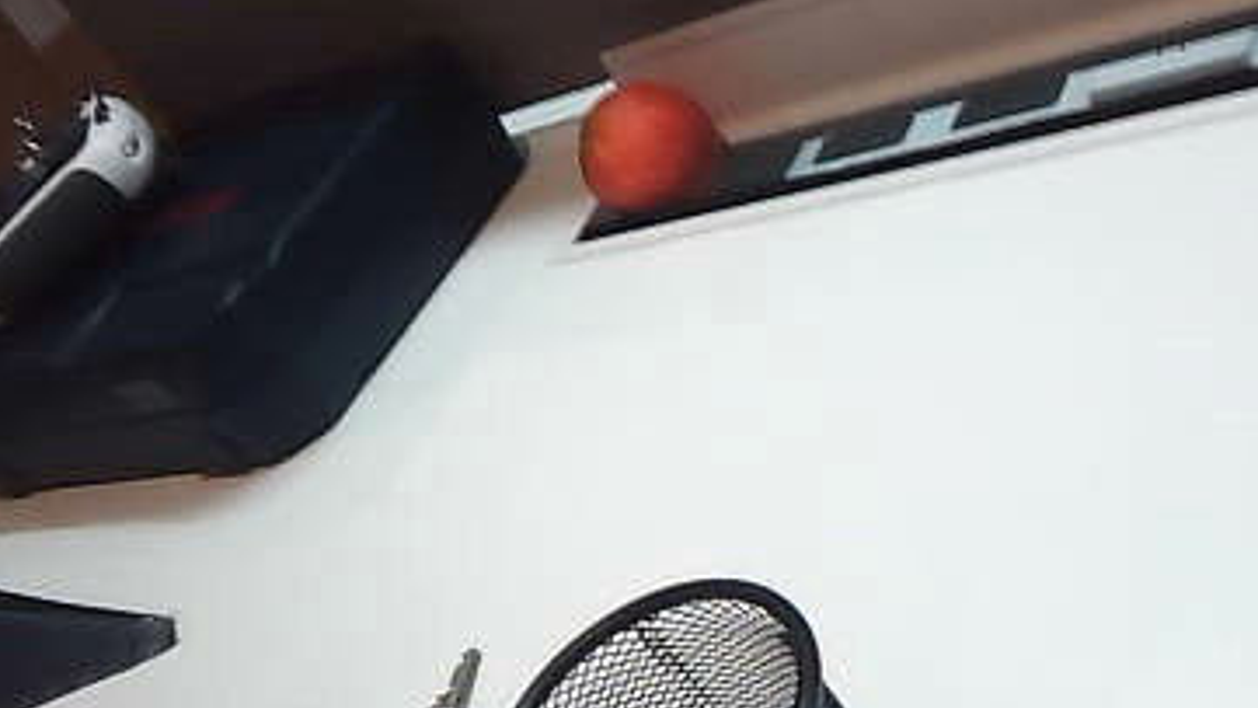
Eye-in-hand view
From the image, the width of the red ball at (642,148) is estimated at 6.7 cm.
